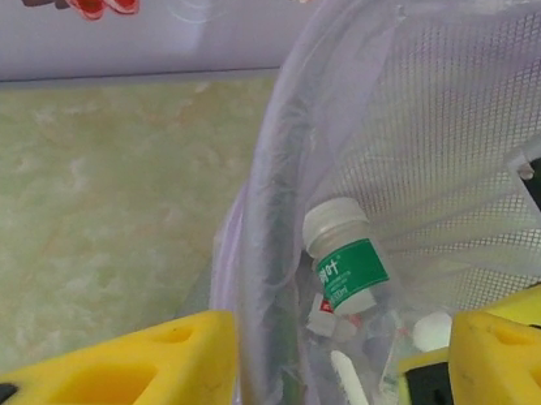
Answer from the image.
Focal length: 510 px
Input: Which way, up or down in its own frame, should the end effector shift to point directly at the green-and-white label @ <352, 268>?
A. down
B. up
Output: A.
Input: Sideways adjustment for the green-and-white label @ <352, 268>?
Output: 0.6 centimetres to the right.
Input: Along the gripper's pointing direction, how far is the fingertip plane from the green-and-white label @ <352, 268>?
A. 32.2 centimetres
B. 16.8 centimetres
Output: B.
